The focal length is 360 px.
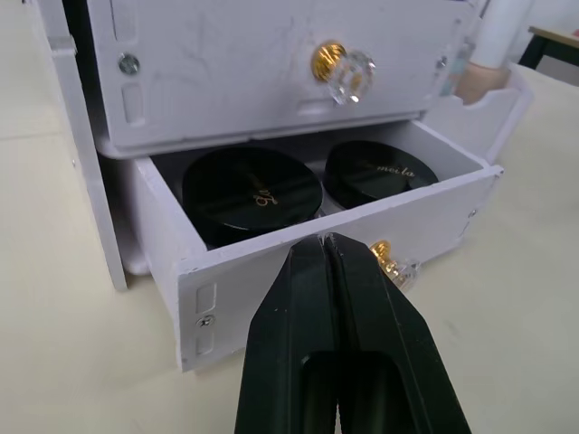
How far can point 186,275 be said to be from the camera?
83 mm

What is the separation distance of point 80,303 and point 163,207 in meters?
0.066

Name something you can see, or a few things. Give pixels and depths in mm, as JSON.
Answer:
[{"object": "small gold knob", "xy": [387, 257], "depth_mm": 133}]

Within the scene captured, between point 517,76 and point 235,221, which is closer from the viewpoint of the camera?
point 235,221

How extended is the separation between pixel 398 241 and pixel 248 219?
0.191ft

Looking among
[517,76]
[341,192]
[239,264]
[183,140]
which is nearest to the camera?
[239,264]

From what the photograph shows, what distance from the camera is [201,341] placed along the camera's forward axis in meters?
0.101

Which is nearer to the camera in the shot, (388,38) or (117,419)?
(117,419)

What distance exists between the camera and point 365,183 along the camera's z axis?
14.9 centimetres

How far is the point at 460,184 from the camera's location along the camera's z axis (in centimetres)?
13.7

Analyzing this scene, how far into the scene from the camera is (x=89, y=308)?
0.425ft

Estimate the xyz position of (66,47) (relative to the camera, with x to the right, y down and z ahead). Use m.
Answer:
(-0.056, -0.041, 0.088)

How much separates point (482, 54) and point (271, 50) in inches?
7.18

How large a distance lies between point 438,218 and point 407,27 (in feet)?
0.251

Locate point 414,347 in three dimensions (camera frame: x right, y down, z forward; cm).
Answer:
(2.1, 2.3, 6.0)

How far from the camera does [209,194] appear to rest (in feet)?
0.407

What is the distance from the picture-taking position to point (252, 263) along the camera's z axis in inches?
3.67

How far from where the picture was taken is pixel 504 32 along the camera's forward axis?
0.226m
